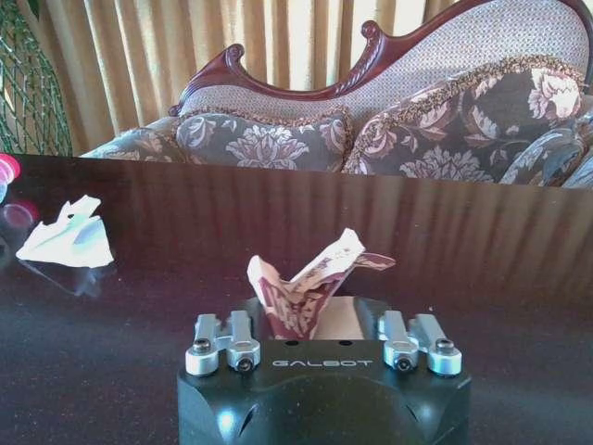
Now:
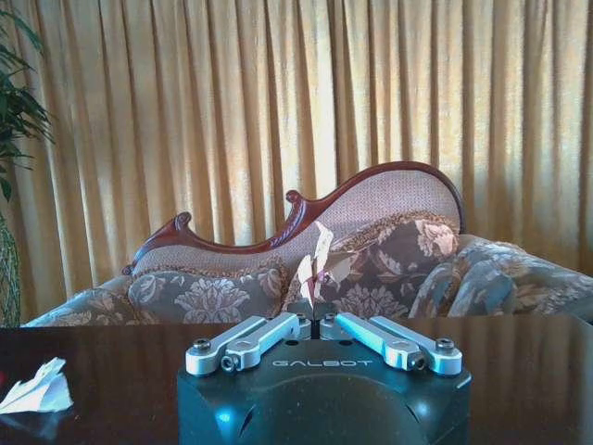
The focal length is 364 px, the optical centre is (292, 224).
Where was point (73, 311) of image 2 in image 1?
[120, 149]
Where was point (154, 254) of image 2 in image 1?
[202, 94]
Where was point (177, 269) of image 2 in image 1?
[228, 112]
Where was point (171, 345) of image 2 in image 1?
[240, 193]
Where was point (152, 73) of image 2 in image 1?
out of view
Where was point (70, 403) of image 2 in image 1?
[111, 259]
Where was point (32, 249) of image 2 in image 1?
[75, 83]
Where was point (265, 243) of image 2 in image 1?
[329, 89]
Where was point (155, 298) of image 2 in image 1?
[204, 143]
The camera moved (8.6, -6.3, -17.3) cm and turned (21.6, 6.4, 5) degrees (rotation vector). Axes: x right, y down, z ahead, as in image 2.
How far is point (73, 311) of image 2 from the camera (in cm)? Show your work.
Match in image 1: (120, 149)
Lens distortion: small
With the camera's turn undone = (120, 149) rotated by (-21.6, -6.4, -5) degrees = (66, 306)
Shift in x = 66 - 73 = -7 px, too small to triangulate
Estimated depth ≈ 139.1 cm
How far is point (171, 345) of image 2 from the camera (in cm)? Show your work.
Match in image 1: (240, 193)
Lens distortion: small
With the camera's turn undone = (240, 193) rotated by (-21.6, -6.4, -5) degrees = (198, 341)
Shift in x = 198 - 171 = 27 px
Pixels from centre = 198 - 292 = -94 px
Depth = (focal length · move right - pixels from centre · move ahead) / shift = (364 · 8.6 - (-94) · (-17.3)) / 27 = (3130.4 - 1626.2) / 27 = 1504.2 / 27 = 55.7 cm
